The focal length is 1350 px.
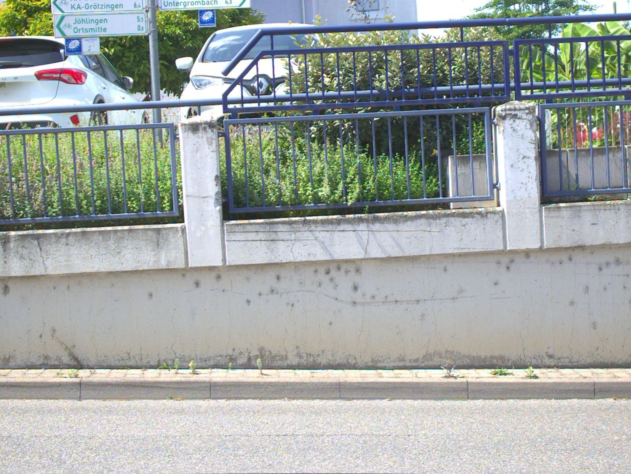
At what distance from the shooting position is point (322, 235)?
10.8 m

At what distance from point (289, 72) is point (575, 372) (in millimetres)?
4194

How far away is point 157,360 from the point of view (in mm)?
10909

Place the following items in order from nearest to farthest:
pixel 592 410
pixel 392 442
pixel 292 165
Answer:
pixel 392 442
pixel 592 410
pixel 292 165

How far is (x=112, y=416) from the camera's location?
32.0 feet

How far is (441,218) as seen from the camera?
35.5ft

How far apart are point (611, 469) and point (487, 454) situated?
0.83m

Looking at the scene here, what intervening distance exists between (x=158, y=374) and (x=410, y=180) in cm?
258

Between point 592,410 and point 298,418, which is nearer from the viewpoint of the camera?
point 298,418

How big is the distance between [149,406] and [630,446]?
358 cm

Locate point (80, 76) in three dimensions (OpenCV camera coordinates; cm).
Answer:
(-235, -159, 1345)

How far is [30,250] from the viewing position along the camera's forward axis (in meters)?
10.7

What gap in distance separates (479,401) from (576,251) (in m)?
1.45

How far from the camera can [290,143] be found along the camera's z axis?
1238 centimetres

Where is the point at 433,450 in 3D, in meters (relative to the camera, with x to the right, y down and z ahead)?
(0.74, 1.33, 8.49)

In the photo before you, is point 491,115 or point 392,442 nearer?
point 392,442

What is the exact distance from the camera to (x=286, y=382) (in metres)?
10.6

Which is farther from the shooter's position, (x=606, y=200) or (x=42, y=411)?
(x=606, y=200)

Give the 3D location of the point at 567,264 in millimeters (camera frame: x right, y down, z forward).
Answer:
(2038, 224, 10967)

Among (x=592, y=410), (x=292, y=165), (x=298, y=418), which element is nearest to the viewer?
(x=298, y=418)

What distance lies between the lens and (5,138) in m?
10.8

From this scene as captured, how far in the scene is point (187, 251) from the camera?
10.7m

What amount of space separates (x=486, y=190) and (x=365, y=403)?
2.07 m
